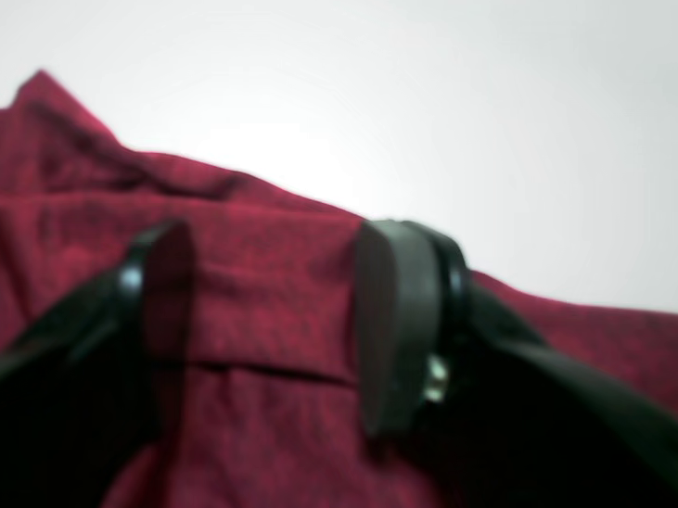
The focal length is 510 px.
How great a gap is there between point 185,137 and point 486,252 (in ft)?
0.271

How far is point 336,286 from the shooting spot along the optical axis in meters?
0.117

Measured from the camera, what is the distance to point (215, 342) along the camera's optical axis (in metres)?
0.108

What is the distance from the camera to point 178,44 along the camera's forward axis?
0.463 feet

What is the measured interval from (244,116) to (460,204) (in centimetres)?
6.1

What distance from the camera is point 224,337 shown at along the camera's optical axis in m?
0.109

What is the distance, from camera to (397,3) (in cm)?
15.0

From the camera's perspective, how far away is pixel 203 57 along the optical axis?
14.0 cm

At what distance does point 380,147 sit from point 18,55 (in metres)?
0.105

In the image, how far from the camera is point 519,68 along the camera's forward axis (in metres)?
0.146

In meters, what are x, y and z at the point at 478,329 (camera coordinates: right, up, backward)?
(0.022, -0.012, -0.083)

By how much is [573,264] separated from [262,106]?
0.088 m

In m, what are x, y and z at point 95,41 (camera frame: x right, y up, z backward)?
(-0.070, 0.061, -0.139)

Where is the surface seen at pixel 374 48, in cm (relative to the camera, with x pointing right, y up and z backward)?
(0.9, 5.7, -14.5)

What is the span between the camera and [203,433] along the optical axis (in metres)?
0.104

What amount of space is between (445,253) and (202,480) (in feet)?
0.222

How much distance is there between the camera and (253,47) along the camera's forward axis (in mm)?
143
